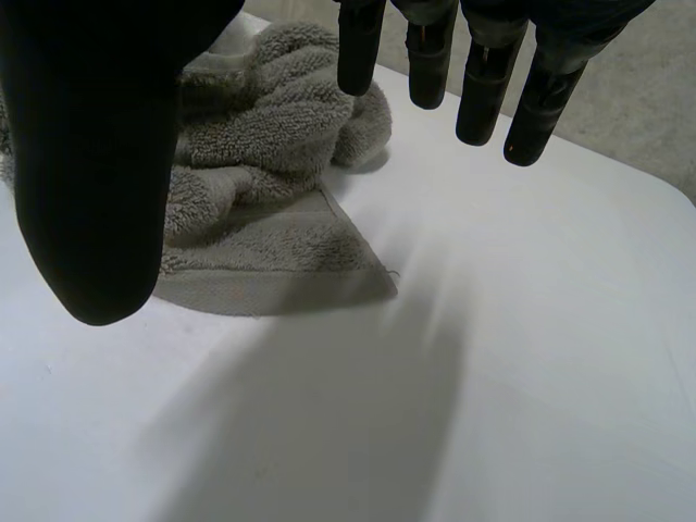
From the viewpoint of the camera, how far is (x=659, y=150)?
0.607 meters

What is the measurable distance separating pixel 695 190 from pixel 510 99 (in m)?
0.299

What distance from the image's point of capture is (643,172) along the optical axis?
611mm

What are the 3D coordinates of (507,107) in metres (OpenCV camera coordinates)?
(0.245, -0.226, 0.641)

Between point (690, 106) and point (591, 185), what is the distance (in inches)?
7.64

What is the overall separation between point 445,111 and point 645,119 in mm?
284

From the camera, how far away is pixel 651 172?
2.041 ft

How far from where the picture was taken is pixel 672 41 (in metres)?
0.542

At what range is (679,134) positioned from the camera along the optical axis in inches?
23.18

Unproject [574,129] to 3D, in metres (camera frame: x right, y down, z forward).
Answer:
(0.342, -0.189, 0.631)

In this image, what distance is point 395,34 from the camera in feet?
2.134

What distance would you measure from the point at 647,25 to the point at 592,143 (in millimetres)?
156

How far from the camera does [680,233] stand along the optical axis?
1.597 feet

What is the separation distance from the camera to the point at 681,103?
1.873 feet

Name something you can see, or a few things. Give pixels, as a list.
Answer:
- towel (249, 208)
